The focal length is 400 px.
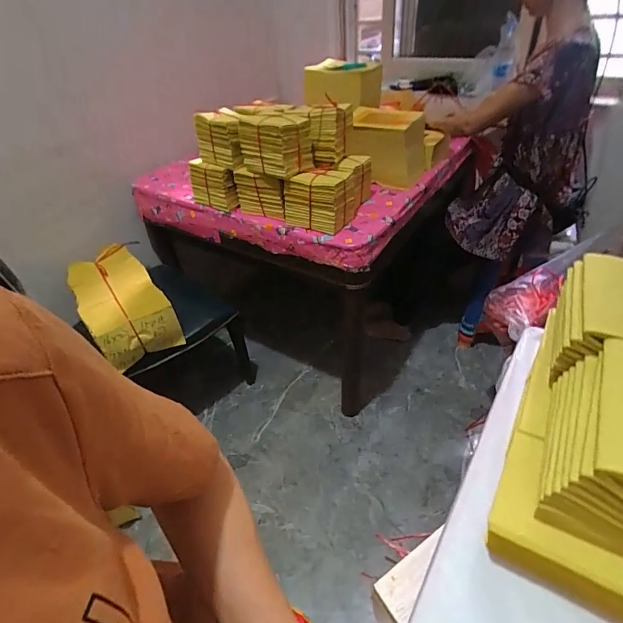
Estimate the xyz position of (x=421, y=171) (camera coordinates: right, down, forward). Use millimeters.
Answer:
(422, -537, 1516)

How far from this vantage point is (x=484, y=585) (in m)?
0.405

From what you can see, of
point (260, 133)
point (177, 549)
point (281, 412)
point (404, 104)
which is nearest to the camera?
point (177, 549)

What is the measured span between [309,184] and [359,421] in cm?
97.2

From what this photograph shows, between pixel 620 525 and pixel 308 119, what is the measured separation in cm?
110.0

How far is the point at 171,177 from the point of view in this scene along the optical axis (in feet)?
5.022

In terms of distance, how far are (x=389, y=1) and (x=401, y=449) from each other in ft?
7.351

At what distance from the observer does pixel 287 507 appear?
137.0cm

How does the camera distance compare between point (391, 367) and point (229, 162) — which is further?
point (391, 367)

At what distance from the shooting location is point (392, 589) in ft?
1.934

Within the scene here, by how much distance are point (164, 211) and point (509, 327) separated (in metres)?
1.247

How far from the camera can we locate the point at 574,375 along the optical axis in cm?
45.0

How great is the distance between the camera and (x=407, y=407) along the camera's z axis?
164.0 cm

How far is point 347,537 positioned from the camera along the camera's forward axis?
4.179ft

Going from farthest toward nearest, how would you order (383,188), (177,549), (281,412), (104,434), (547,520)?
(281,412), (383,188), (547,520), (177,549), (104,434)

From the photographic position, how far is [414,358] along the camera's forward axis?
1831 mm

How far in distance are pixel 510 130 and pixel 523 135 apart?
6.6 cm

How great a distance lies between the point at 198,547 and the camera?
0.979 feet

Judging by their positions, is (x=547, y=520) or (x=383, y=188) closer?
(x=547, y=520)

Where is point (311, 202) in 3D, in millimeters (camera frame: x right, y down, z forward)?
(1, -308, 1122)

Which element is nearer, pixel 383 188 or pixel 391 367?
pixel 383 188

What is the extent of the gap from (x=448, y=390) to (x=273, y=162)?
119.1 centimetres

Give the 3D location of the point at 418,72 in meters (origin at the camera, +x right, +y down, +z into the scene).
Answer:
(0.491, -1.097, 1.820)
